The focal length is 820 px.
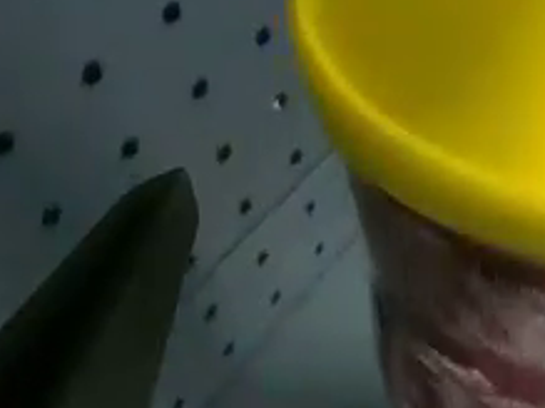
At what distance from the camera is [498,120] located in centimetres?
7.6

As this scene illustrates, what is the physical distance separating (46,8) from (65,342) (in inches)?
5.08

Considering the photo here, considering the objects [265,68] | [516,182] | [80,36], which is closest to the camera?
[516,182]

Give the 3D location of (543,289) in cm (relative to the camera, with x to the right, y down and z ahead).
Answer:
(2.8, 0.9, 8.2)

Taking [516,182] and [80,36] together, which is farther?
[80,36]

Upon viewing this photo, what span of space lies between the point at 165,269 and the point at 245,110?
0.159 metres

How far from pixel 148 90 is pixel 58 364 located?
0.152 metres

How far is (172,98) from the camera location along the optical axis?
248mm

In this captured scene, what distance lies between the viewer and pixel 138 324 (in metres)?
0.109

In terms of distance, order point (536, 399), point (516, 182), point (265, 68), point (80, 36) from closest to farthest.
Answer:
point (516, 182) < point (536, 399) < point (80, 36) < point (265, 68)

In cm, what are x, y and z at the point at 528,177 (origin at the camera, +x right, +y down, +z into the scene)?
(2.4, -0.2, 7.3)

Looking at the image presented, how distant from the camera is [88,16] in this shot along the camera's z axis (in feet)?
0.712

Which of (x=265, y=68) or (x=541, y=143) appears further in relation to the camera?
(x=265, y=68)

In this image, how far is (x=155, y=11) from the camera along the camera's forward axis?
232mm

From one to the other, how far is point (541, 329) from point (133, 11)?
0.542 ft

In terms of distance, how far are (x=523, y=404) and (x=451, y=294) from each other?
22 mm

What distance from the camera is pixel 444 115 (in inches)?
3.06

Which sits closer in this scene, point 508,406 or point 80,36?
point 508,406

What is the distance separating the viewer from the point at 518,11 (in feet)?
0.270

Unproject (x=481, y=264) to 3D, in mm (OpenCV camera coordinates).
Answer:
(22, 6, 84)

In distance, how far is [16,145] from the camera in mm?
216

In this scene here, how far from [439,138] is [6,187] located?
0.162 meters

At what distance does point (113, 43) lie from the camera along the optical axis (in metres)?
0.226
